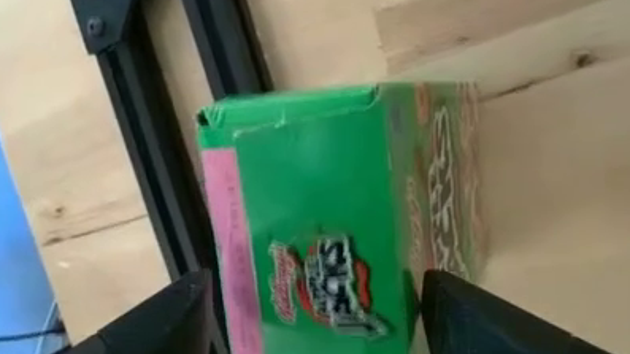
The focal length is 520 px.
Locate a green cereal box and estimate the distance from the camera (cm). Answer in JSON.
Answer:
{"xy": [338, 256], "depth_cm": 9.9}

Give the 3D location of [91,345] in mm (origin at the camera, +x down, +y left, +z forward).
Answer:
(23, 30, 66)

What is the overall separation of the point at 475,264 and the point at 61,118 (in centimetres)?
23.5

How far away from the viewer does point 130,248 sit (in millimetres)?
279

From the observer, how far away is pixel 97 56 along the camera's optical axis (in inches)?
9.61

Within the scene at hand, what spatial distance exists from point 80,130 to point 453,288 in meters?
0.25

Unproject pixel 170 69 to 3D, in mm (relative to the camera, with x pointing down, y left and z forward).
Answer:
(-52, 70, 248)

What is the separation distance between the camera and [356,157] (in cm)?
9.5

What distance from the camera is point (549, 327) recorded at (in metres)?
0.08

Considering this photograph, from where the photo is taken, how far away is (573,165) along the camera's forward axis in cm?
19.2

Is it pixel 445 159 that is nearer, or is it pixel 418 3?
pixel 445 159

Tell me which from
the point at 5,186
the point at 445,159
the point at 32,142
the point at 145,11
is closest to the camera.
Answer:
the point at 445,159

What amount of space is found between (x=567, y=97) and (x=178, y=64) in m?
0.17

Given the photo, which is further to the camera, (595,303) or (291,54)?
(291,54)

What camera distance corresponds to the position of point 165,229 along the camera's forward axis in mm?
246

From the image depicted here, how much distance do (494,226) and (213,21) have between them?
144 mm

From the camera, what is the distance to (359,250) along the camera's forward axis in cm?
9.8

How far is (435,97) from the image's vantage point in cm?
13.5
